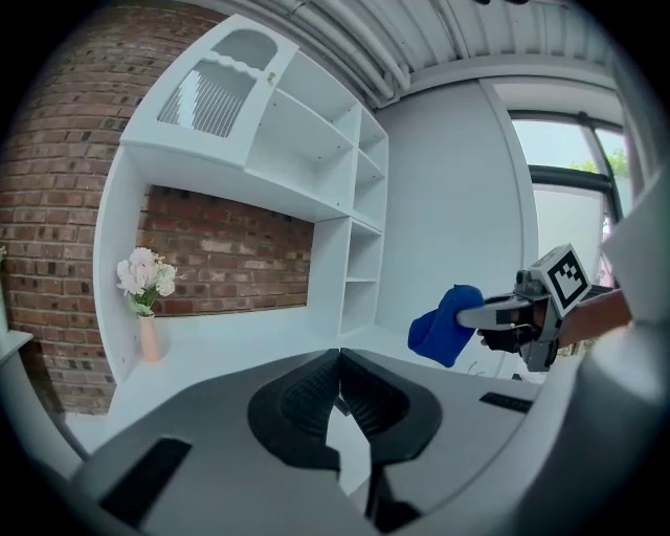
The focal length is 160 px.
- 3D distance between the cloth located at (442, 326) and the surface at (402, 156): 131.4 centimeters
- depth of the cloth located at (442, 326): 20.7 centimeters
- depth at the surface at (270, 258): 70.4 centimeters
- the surface at (482, 297) z distance from camera: 19.2 centimeters
- distance between the surface at (213, 165) and the surface at (305, 139): 45.1 centimeters
- direct distance the surface at (482, 297)–the surface at (330, 136): 72.4 centimeters
